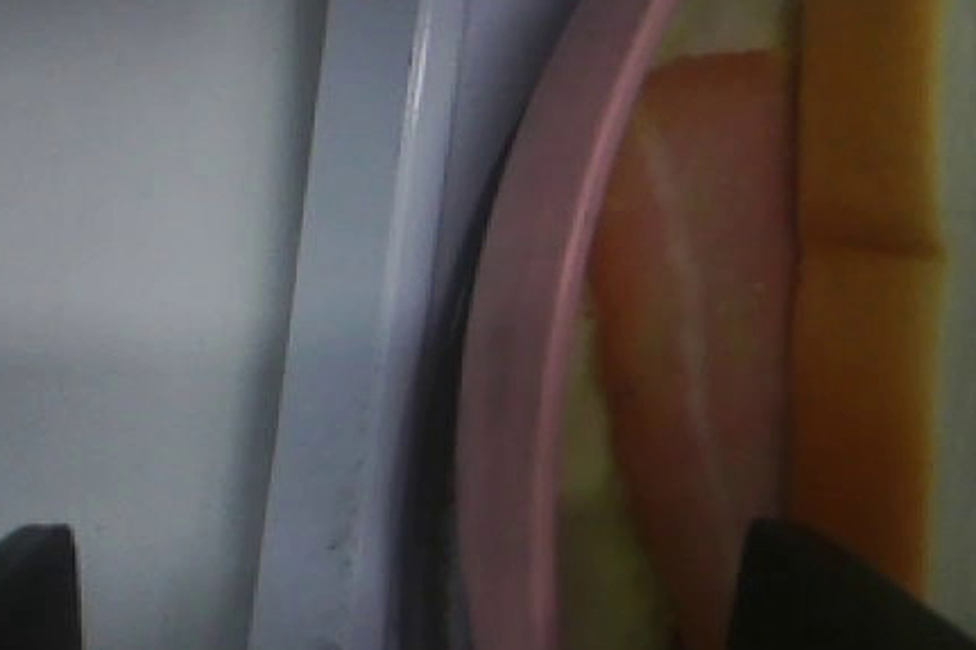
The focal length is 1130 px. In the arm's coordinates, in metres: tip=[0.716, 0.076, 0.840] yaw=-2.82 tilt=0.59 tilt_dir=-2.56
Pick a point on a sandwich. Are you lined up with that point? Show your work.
Sandwich: at (861, 266)
Spot straight below the gripper: (101, 390)
Gap right in the picture ≈ 0.078 m
Gap up in the picture ≈ 0.029 m
Picture right, in the arm's axes = (cos(yaw), sin(yaw)) = (cos(-2.82), sin(-2.82)) = (-0.949, -0.316)
Picture up, in the arm's axes = (-sin(yaw), cos(yaw)) = (0.316, -0.949)
Move = gap right · picture right + gap up · picture up = 0.078 · (-0.949, -0.316) + 0.029 · (0.316, -0.949) = (-0.065, -0.052) m
Target = tip + move = (0.716, 0.076) + (-0.065, -0.052) = (0.651, 0.024) m
Distance to move = √((-0.065)² + (-0.052)²) = 0.083 m
Lined up (within 0.02 m)? 0.083 ≥ 0.02, so no
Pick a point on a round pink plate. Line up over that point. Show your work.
Round pink plate: at (533, 381)
Spot straight below the gripper: (101, 390)
Gap right in the picture ≈ 0.025 m
Gap up in the picture ≈ 0.018 m
Picture right, in the arm's axes = (cos(yaw), sin(yaw)) = (cos(-2.82), sin(-2.82)) = (-0.949, -0.316)
Picture up, in the arm's axes = (-sin(yaw), cos(yaw)) = (0.316, -0.949)
Move = gap right · picture right + gap up · picture up = 0.025 · (-0.949, -0.316) + 0.018 · (0.316, -0.949) = (-0.018, -0.025) m
Target = tip + move = (0.716, 0.076) + (-0.018, -0.025) = (0.698, 0.051) m
Distance to move = √((-0.018)² + (-0.025)²) = 0.031 m
Lined up before the move (within 0.02 m)? 0.031 ≥ 0.02, so no
